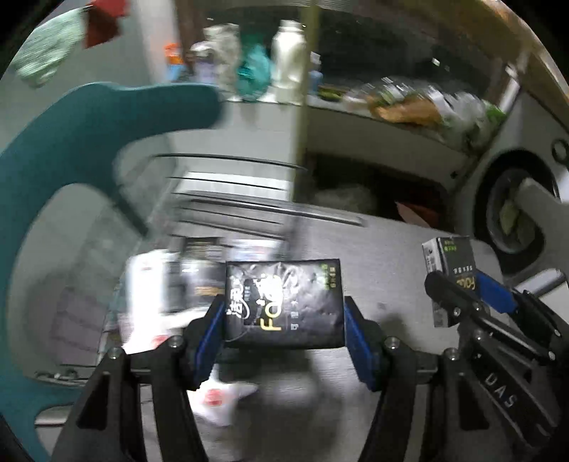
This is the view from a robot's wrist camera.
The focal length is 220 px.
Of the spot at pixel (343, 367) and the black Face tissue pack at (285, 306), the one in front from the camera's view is the black Face tissue pack at (285, 306).
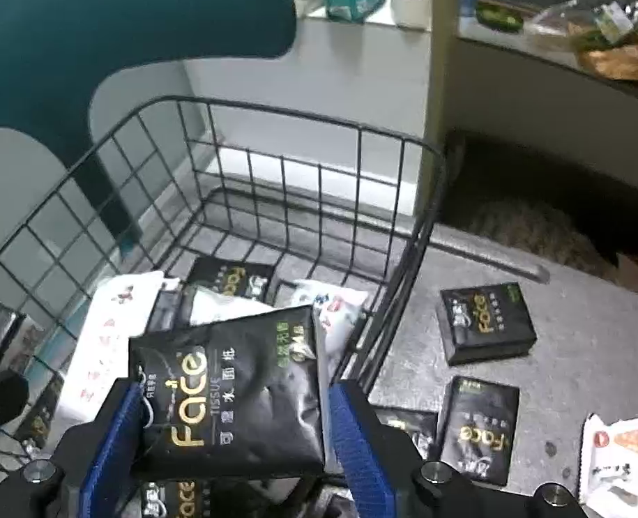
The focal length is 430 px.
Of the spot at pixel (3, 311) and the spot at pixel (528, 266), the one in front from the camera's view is the spot at pixel (3, 311).
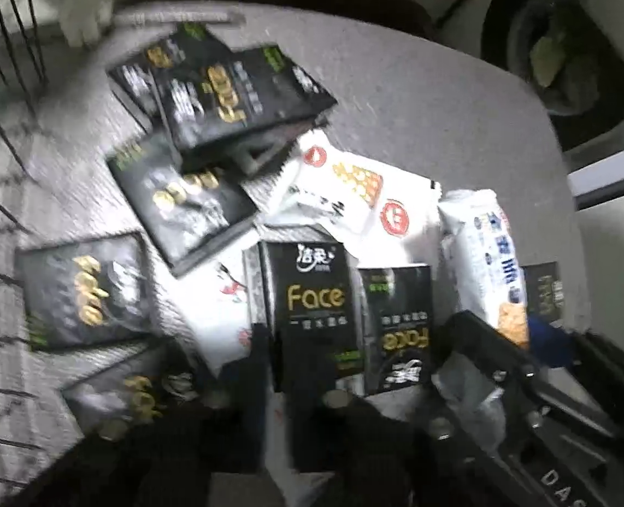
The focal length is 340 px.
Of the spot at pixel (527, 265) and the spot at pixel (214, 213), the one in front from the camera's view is the spot at pixel (214, 213).
